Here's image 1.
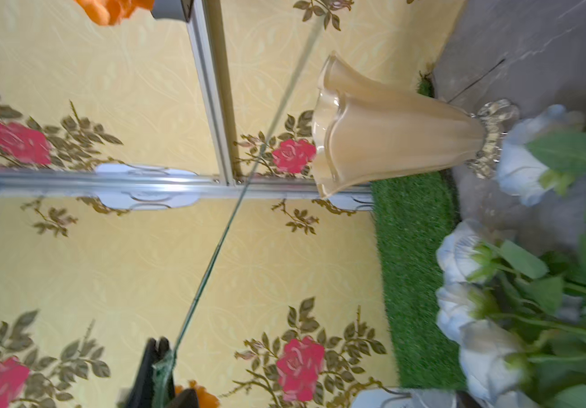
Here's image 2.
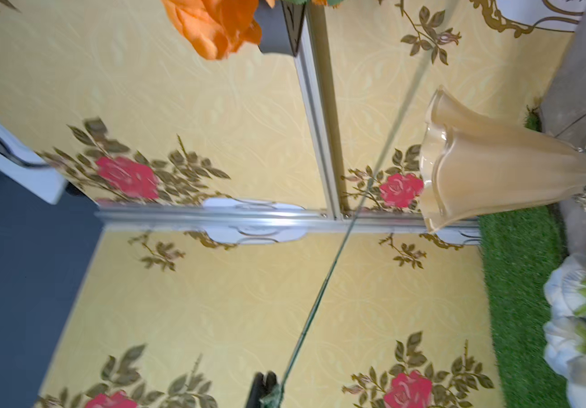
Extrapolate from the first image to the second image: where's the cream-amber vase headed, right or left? Right.
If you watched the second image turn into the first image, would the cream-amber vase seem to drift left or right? Left.
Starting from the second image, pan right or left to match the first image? Right.
